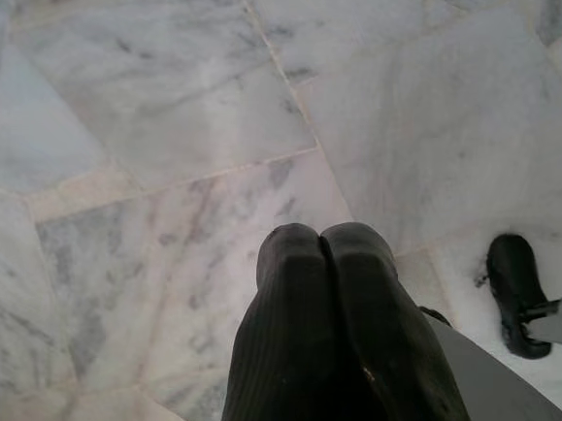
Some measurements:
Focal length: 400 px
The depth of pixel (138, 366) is 67.2 centimeters.
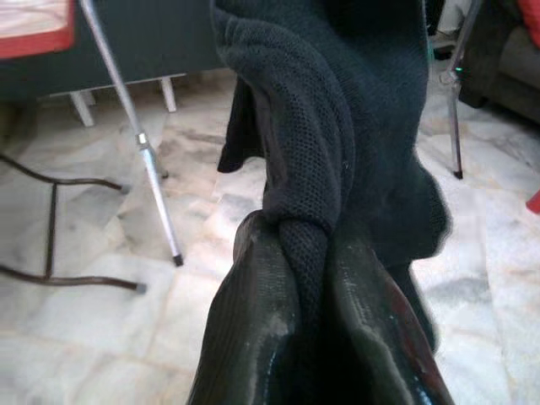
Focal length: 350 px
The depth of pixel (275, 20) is 9.1 centimeters.
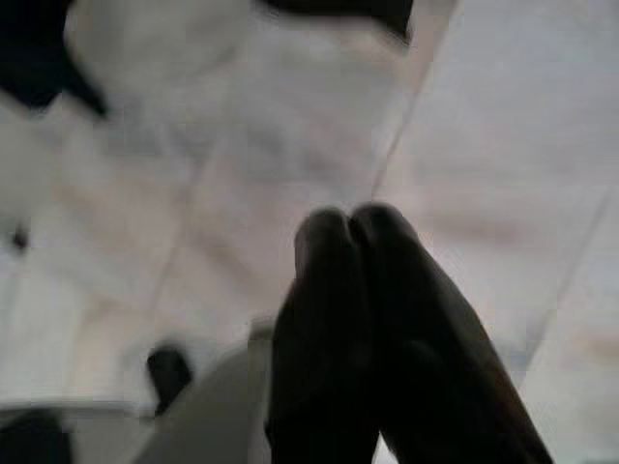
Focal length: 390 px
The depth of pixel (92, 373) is 67.0 centimeters.
